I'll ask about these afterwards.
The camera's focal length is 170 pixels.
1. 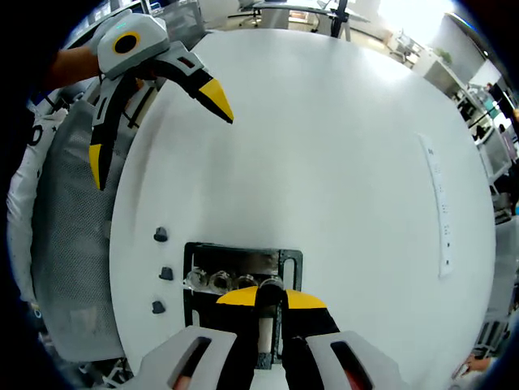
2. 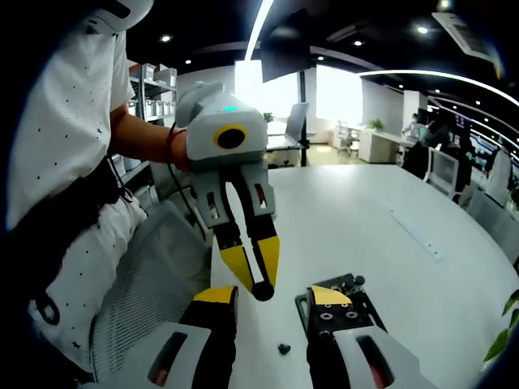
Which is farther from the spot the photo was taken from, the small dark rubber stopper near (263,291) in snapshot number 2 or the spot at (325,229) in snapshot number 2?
spot at (325,229) in snapshot number 2
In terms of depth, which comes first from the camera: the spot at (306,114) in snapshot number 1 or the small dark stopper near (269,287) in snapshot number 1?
small dark stopper near (269,287) in snapshot number 1
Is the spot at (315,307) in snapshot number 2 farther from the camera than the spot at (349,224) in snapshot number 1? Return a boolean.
false
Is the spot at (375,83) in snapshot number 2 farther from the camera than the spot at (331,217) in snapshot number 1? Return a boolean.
true
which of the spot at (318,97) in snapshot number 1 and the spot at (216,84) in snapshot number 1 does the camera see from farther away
spot at (318,97) in snapshot number 1
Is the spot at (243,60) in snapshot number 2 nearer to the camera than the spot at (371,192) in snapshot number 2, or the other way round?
spot at (371,192) in snapshot number 2
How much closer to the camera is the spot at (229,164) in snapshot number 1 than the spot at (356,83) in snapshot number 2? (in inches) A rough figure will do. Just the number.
131
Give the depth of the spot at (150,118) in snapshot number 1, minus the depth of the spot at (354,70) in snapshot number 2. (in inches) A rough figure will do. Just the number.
-121
